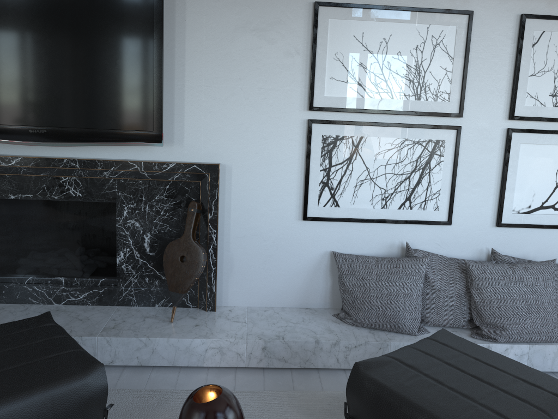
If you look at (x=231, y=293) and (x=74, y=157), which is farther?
(x=231, y=293)

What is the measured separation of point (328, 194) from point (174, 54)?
104 centimetres

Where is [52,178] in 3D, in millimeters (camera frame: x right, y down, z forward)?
(-1125, -57, 2393)

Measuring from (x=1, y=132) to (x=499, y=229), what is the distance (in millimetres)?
2549

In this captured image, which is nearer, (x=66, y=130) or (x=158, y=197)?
(x=66, y=130)

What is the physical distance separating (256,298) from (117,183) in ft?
3.07

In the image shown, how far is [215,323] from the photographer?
7.77 feet

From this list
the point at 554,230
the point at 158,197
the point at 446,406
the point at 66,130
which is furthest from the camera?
the point at 554,230

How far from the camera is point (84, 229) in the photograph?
2488 mm

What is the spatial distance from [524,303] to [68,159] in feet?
7.54

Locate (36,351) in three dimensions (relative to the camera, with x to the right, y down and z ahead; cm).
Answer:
(-80, 53, 159)

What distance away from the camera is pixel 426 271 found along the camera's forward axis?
8.03 ft

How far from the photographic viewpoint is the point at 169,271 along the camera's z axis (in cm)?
238

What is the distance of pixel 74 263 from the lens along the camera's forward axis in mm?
2513

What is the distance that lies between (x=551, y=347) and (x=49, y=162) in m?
2.56

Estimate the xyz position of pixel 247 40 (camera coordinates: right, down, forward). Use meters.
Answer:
(-0.15, -0.73, 2.37)

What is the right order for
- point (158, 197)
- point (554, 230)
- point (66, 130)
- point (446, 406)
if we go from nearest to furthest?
point (446, 406) → point (66, 130) → point (158, 197) → point (554, 230)

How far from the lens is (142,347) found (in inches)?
86.1

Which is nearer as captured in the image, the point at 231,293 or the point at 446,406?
the point at 446,406

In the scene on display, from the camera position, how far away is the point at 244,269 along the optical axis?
2556 millimetres

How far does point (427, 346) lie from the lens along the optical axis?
1.74 meters

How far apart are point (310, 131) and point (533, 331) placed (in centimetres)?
143

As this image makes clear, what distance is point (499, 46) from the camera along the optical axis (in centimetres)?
244
